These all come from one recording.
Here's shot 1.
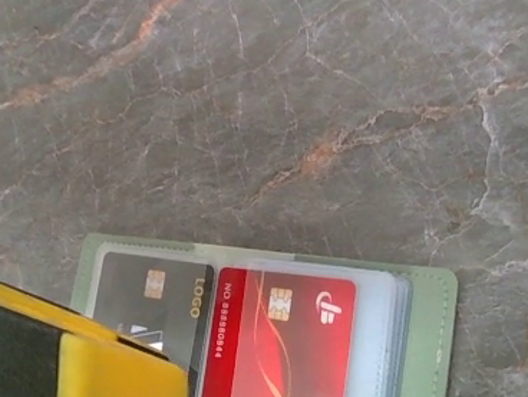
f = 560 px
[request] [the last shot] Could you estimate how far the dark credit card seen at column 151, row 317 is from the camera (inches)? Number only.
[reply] 8.7
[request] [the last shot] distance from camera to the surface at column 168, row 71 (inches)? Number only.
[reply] 10.1
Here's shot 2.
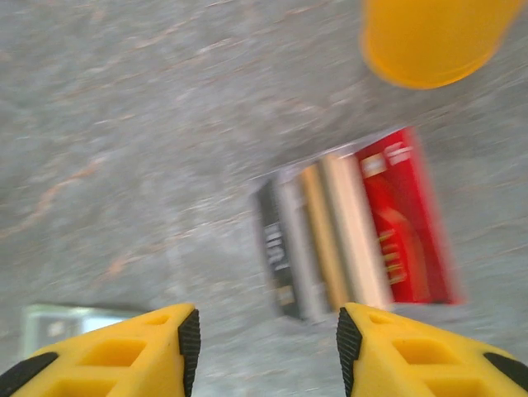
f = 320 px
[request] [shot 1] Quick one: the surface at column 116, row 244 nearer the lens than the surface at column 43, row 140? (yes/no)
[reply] Yes.
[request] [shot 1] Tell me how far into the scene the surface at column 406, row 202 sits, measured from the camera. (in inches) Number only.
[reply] 7.8
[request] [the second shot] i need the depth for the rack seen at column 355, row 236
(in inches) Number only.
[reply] 6.8
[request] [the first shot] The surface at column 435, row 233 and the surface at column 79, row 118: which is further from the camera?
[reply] surface at column 79, row 118
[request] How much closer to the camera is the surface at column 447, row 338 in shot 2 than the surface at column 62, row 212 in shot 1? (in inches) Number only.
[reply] 7.6
